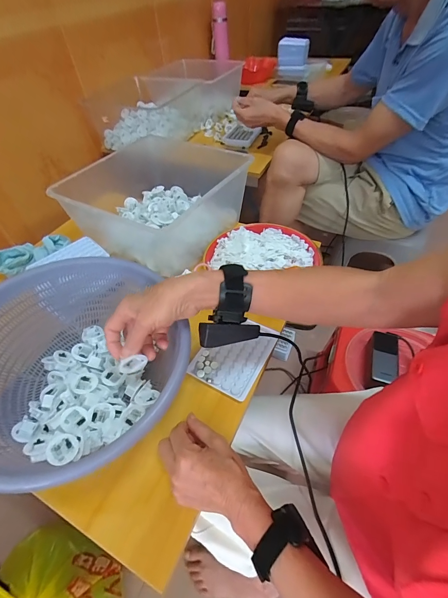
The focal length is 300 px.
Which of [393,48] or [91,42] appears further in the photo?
[91,42]

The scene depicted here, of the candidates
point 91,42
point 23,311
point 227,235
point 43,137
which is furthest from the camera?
point 91,42

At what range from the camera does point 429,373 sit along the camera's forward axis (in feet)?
0.75

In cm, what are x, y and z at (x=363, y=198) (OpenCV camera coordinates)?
(40.0, -28.8, 85.1)

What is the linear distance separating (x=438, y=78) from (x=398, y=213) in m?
0.33

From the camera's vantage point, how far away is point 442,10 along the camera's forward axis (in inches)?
22.51

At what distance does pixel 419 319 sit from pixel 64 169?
1.01 metres

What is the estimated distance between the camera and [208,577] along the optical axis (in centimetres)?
65.2

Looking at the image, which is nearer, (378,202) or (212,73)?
(378,202)

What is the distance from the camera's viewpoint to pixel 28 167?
0.83 m

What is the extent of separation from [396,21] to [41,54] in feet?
2.76

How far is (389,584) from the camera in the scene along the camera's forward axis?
0.31m

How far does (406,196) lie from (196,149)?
580 mm

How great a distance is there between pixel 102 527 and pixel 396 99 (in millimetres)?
914

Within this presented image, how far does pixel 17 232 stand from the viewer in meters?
0.85

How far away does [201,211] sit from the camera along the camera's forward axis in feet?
2.06

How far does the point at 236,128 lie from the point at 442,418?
1033 millimetres

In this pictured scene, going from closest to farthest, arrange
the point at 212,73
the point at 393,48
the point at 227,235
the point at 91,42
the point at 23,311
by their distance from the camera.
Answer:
1. the point at 23,311
2. the point at 227,235
3. the point at 393,48
4. the point at 91,42
5. the point at 212,73

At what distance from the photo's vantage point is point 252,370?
442 mm

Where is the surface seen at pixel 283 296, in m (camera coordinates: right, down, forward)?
(0.065, -0.003, 0.324)

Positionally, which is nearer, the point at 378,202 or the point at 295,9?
the point at 378,202

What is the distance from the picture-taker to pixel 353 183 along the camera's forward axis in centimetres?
85.3

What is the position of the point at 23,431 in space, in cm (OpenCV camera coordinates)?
(-25.0, 16.4, 37.0)
